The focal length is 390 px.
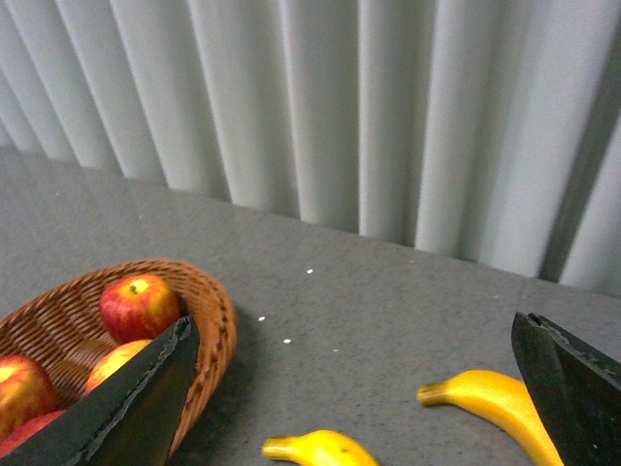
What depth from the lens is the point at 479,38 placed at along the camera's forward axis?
363mm

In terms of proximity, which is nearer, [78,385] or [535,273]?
[78,385]

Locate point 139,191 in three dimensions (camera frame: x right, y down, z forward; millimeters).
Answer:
(-340, -91, 761)

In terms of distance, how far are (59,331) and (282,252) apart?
0.28 metres

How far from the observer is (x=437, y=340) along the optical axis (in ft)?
1.29

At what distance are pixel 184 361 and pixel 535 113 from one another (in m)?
0.41

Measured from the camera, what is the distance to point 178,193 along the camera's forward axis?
736 mm

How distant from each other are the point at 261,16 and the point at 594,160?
0.39m

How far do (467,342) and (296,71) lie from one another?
0.35 meters

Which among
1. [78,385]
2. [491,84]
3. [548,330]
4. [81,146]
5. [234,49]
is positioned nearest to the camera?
[548,330]

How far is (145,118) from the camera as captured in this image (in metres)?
0.65

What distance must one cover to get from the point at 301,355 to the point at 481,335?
0.19 metres

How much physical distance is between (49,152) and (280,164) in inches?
24.19

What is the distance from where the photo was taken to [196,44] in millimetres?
525

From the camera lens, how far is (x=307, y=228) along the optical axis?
1.967 ft

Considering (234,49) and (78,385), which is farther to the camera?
(234,49)

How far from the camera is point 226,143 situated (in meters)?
0.58

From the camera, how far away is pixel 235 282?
1.656 ft

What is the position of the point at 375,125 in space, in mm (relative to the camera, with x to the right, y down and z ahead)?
(73, -128, 442)

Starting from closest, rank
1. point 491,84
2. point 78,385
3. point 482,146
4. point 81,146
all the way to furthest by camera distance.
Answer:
point 78,385, point 491,84, point 482,146, point 81,146

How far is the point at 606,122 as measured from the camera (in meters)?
0.35

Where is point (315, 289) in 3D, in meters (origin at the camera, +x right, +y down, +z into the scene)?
(0.006, 0.064, 0.479)

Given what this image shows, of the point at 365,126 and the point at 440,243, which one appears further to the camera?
the point at 440,243
